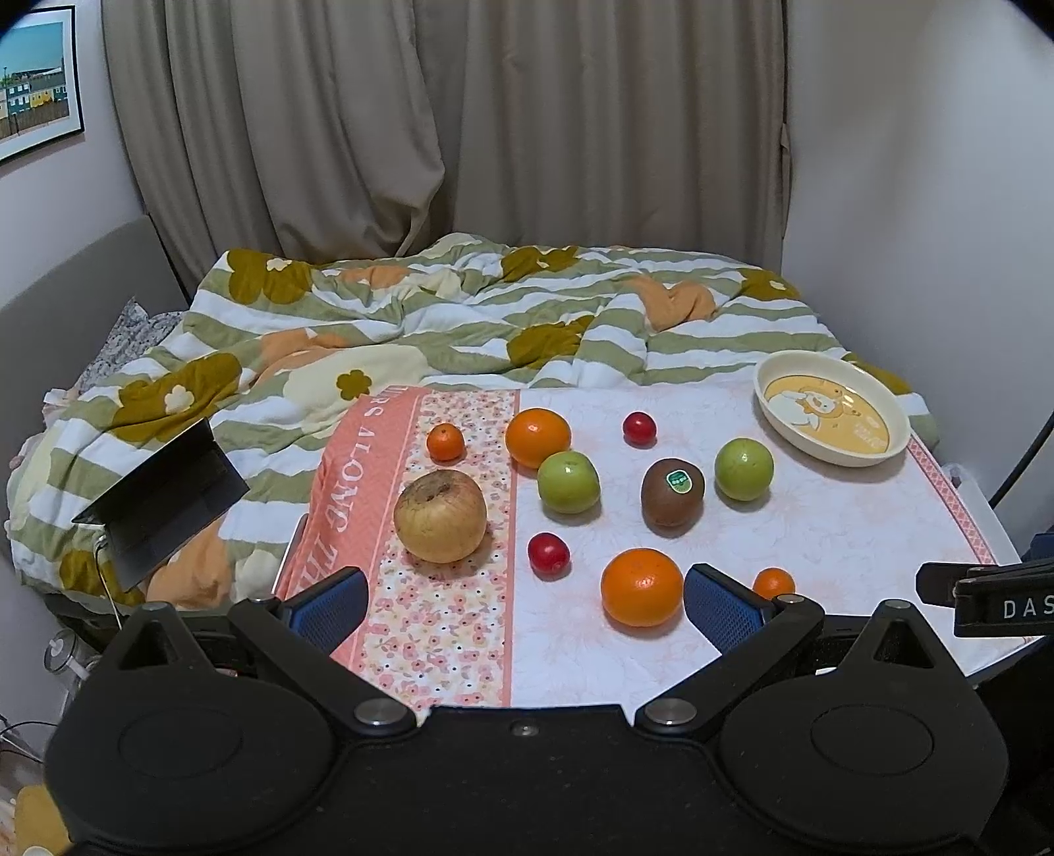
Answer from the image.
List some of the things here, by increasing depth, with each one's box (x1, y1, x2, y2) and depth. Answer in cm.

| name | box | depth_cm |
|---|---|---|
| orange fruit | [752, 567, 795, 600] | 31.2 |
| orange fruit | [601, 548, 683, 628] | 31.3 |
| red cherry tomato | [527, 533, 570, 579] | 36.0 |
| brown kiwi | [641, 458, 705, 528] | 37.8 |
| green fruit | [715, 438, 774, 502] | 38.8 |
| green fruit | [537, 451, 600, 514] | 38.8 |
| orange fruit | [505, 408, 571, 469] | 43.2 |
| orange fruit | [426, 423, 465, 462] | 45.7 |
| red cherry tomato | [623, 412, 657, 446] | 46.4 |
| white yellow plate | [754, 350, 910, 467] | 49.4 |
| beige curtain | [103, 0, 789, 288] | 109.9 |

